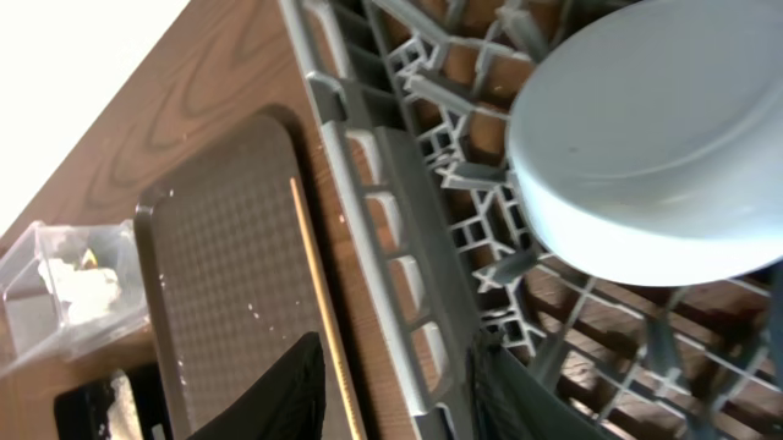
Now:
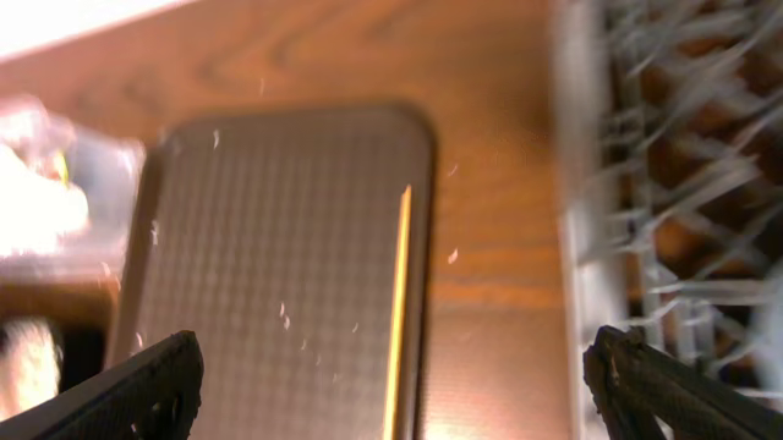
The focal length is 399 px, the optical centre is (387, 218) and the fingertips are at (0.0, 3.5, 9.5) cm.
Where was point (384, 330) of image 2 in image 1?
[314, 296]
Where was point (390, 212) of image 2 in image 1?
[288, 199]
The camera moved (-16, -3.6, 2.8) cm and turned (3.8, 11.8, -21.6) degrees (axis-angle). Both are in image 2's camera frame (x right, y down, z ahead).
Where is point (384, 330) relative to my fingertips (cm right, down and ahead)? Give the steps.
Same point in image 1: (314, 296)
Lens distortion: small
Corrected for the turn = (314, 296) rotated by (-3.8, -11.8, 21.6) degrees = (193, 278)
Shift in x = 193 - 384 = -191 px
Pixels from centre = 193 - 387 = -194 px
Depth = (focal length * move right - pixels from centre * move ahead) / shift = (399 * (-16) - (-194) * 2.8) / (-191) = (-6384 - (-543.2)) / (-191) = -5840.8 / (-191) = 30.6 cm
Right of the camera = (x - centre x) * depth / focal length = (384 - 387) * 30.6 / 399 = -0.2 cm
Down from the camera = (y - centre y) * depth / focal length = (330 - 218) * 30.6 / 399 = 8.6 cm
Offset = (right, down, depth) - fingertips = (-0.2, 8.6, 30.6) - (0.0, 3.5, 9.5) = (-0.2, 5.1, 21.1) cm
Between the fingers? no
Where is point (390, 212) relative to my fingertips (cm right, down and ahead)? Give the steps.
Same point in image 1: (288, 199)
Lens distortion: small
Corrected for the turn = (288, 199) rotated by (-3.8, -11.8, 21.6) degrees = (208, 171)
Shift in x = 208 - 390 = -182 px
Pixels from centre = 208 - 387 = -179 px
Depth = (focal length * move right - pixels from centre * move ahead) / shift = (399 * (-16) - (-179) * 2.8) / (-182) = (-6384 - (-501.2)) / (-182) = -5882.8 / (-182) = 32.3 cm
Right of the camera = (x - centre x) * depth / focal length = (390 - 387) * 32.3 / 399 = 0.2 cm
Down from the camera = (y - centre y) * depth / focal length = (212 - 218) * 32.3 / 399 = -0.5 cm
Offset = (right, down, depth) - fingertips = (0.2, -0.5, 32.3) - (0.0, 3.5, 9.5) = (0.2, -4.0, 22.8) cm
Between the fingers? no
